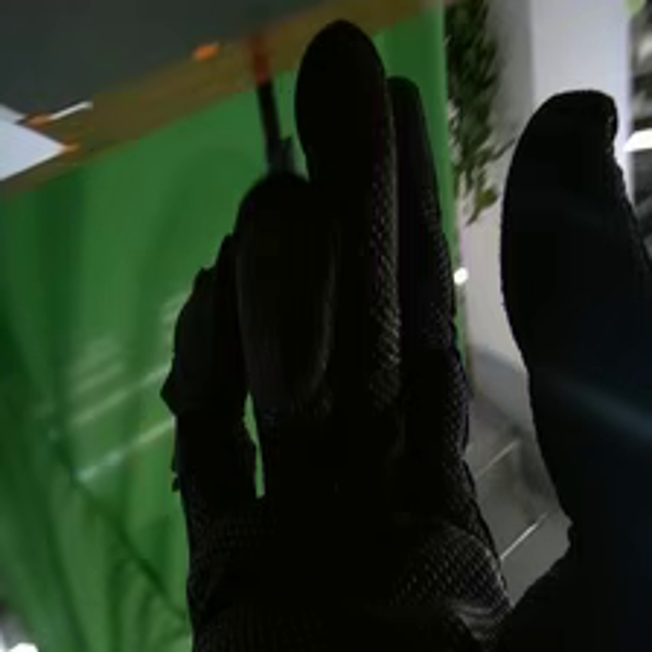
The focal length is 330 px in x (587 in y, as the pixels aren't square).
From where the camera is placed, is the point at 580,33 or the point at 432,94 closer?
the point at 432,94

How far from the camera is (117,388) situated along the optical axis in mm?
1165

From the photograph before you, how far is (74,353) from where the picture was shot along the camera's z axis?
1.104 m

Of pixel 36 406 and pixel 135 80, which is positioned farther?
pixel 36 406

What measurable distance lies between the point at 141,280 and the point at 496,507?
3.323 metres

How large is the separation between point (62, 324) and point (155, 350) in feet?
0.926

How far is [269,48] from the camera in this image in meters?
0.312

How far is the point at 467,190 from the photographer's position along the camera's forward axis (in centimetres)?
254.8

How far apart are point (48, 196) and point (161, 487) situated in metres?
0.672

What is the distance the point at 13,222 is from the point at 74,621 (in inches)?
31.70

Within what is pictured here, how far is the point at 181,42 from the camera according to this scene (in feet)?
0.742

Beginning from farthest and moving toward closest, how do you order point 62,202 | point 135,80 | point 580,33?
1. point 580,33
2. point 62,202
3. point 135,80

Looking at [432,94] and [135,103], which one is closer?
[135,103]

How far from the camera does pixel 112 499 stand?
3.933ft

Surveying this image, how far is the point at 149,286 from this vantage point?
3.776 ft

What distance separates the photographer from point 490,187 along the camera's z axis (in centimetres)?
262.1

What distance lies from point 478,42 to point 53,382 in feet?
9.181

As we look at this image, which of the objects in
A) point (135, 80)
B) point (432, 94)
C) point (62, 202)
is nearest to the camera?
point (135, 80)

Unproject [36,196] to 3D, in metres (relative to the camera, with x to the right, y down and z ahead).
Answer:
(-0.913, -0.224, 1.017)

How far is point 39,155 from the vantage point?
26.7 centimetres

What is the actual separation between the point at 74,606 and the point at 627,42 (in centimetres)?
361.4

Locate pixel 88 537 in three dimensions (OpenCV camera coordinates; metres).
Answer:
(-0.870, 0.435, 1.179)

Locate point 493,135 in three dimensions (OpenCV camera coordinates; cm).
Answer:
(132.4, -85.4, 263.4)
